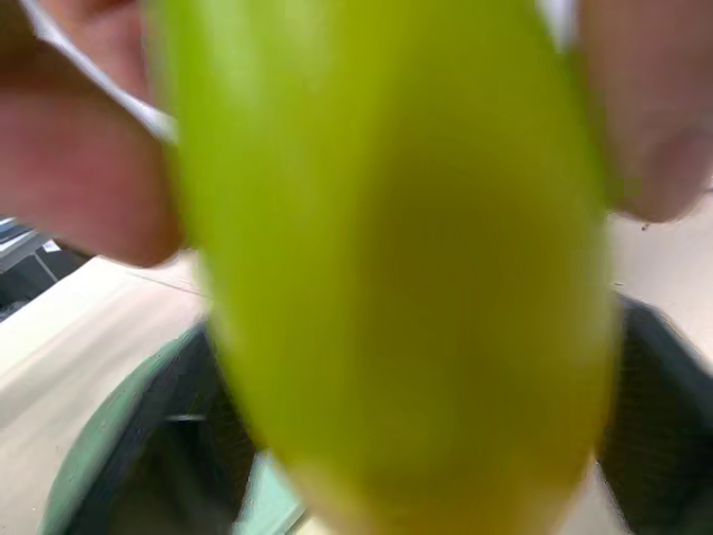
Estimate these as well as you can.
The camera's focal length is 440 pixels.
Let me know the depth of pixel column 378, row 347. In inches, please. Leave out the unit. 2.1
How far is pixel column 361, row 284 from where the picture was taken in inches? Leave out the unit. 2.0
Tell me how far into the scene pixel column 204, row 388 sits, measured from the camera. In inches, please. Leave out the unit. 2.6
please estimate depth for pixel column 139, row 394
In inches, please. Leave out the unit. 2.5
Check whether the distance from the camera to pixel column 314, row 283 is below 0.92 inches. Reply YES or NO. NO
